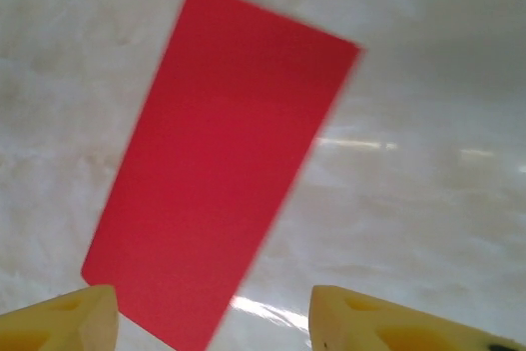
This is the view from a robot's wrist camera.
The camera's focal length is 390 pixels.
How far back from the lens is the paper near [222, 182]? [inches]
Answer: Its depth is about 8.1 in.
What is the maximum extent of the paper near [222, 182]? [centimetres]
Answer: I'd guess 19.2 cm.
